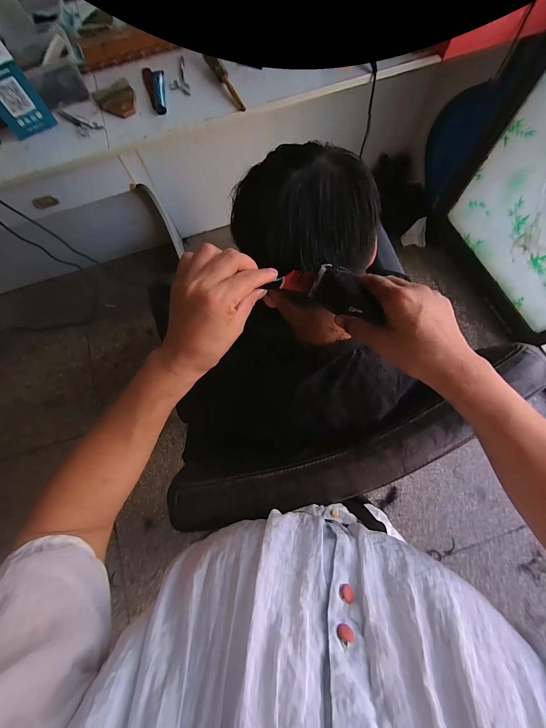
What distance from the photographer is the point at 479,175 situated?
1203 millimetres

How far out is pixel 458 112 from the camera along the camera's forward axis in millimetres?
1131

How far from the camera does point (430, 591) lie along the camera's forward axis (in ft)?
0.66

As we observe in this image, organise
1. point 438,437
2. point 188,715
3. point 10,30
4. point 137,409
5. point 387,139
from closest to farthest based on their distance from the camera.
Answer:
point 188,715, point 137,409, point 438,437, point 10,30, point 387,139

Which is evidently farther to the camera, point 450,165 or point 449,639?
point 450,165

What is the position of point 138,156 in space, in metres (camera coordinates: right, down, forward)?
(-0.536, -0.826, 1.120)

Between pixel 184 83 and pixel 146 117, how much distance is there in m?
0.15

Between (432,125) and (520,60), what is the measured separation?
15.34 inches

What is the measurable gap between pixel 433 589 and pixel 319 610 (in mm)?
84

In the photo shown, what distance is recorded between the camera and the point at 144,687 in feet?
0.51

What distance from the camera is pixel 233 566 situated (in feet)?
0.71

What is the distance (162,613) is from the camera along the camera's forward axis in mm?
196

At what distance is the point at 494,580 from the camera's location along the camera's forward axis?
43.48 inches

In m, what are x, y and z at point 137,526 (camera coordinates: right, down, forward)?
(-0.583, 0.698, 1.206)

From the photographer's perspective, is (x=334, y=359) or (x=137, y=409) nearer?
(x=137, y=409)

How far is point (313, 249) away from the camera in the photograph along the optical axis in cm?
29.0

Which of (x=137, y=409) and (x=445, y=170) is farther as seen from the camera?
(x=445, y=170)

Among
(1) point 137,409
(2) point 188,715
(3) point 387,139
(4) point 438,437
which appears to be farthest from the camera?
(3) point 387,139

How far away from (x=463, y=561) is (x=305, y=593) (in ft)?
4.38

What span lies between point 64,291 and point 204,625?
6.415 ft

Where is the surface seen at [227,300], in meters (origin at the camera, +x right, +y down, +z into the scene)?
(-0.038, -0.052, 0.231)

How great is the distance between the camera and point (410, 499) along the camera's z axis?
119.0cm

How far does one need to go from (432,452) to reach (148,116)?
43.77 inches
